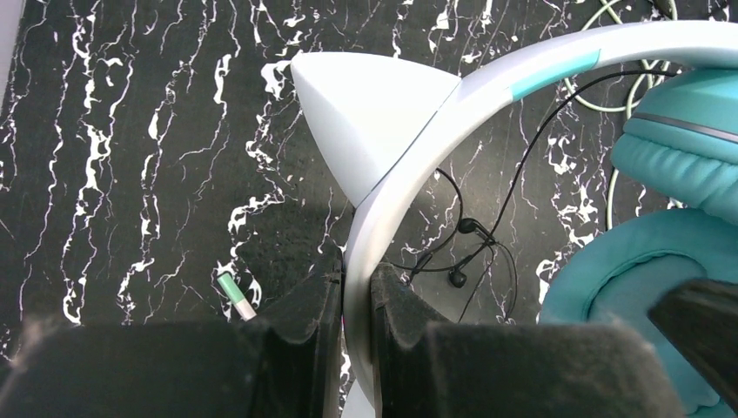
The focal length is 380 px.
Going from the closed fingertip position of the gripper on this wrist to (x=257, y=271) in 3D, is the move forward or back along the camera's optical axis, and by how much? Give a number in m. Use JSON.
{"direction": "forward", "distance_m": 0.227}

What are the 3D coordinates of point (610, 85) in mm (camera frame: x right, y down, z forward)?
(271, -139, 407)

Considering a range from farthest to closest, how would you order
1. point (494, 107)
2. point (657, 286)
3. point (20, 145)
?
1. point (20, 145)
2. point (657, 286)
3. point (494, 107)

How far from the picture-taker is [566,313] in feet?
0.48

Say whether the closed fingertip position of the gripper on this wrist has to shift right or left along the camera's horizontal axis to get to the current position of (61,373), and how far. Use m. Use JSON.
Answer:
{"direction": "left", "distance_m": 0.023}

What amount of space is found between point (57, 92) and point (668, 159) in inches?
19.18

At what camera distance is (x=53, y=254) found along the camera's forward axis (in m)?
0.37

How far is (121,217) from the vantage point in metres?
0.37

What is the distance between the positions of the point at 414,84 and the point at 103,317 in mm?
400

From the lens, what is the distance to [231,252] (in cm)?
37.6

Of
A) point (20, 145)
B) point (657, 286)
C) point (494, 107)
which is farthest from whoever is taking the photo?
point (20, 145)

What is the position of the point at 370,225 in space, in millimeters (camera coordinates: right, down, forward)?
(2, 4, 109)

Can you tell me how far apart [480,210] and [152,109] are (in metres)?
0.35

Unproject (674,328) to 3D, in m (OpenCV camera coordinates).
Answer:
(0.080, 0.030, 0.095)

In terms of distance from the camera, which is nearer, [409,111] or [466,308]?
[409,111]

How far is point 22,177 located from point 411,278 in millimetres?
400

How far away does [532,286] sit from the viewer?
0.39 m

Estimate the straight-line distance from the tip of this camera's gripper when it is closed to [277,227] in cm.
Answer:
24.5

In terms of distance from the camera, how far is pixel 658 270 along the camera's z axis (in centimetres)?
12.6

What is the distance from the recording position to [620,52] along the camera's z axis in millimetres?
93

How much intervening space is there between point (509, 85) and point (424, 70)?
2.4 centimetres

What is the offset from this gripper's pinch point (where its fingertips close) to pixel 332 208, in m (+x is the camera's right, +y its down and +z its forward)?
(-0.027, -0.022, 0.234)

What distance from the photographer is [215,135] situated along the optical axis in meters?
0.38

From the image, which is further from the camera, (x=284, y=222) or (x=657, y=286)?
(x=284, y=222)

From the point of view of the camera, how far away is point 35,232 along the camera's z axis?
14.42 inches

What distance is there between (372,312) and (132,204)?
35.0 centimetres

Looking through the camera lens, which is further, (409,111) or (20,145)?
(20,145)
